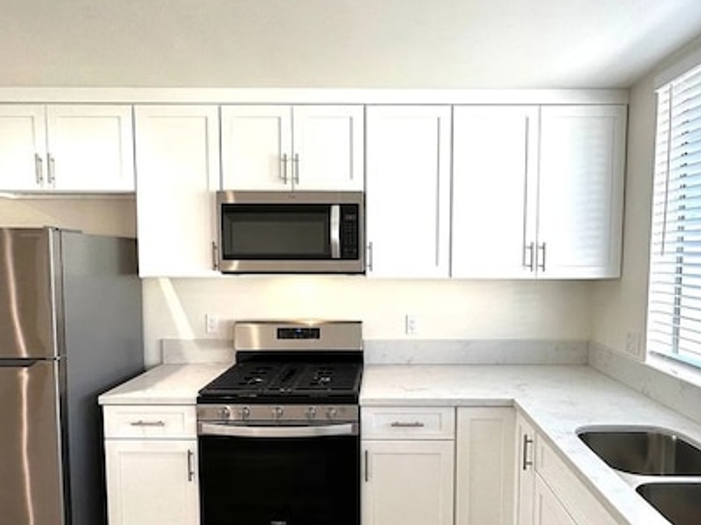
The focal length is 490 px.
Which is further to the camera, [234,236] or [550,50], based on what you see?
[234,236]

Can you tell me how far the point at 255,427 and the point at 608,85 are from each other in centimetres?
237

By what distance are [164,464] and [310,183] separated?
153cm

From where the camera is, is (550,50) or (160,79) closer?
(550,50)

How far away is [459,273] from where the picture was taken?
2.54 meters

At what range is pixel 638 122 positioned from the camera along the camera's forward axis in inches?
92.1

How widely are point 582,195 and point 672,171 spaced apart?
466 mm

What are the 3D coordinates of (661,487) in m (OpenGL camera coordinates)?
(0.92, -0.66, -1.36)

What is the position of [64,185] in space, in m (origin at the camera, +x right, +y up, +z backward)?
(-1.44, 0.38, -2.61)

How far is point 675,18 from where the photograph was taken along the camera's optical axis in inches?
66.7

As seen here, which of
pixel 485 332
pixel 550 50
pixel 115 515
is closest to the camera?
pixel 550 50

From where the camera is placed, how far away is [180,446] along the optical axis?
233cm

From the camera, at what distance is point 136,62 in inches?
87.7

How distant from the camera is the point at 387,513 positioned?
2.26 m

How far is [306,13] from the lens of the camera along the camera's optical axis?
1.72 meters

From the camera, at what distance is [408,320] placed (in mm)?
2889

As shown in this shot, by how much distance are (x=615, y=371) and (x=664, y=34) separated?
1.57 m

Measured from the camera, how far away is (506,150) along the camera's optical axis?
2.51m

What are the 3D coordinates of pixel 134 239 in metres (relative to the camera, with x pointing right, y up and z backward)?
(-1.20, 0.12, -2.84)

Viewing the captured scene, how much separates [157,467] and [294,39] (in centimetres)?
200

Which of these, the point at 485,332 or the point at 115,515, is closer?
the point at 115,515

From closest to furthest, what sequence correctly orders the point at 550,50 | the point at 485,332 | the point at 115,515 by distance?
1. the point at 550,50
2. the point at 115,515
3. the point at 485,332

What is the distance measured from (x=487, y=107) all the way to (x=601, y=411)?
1.55 meters
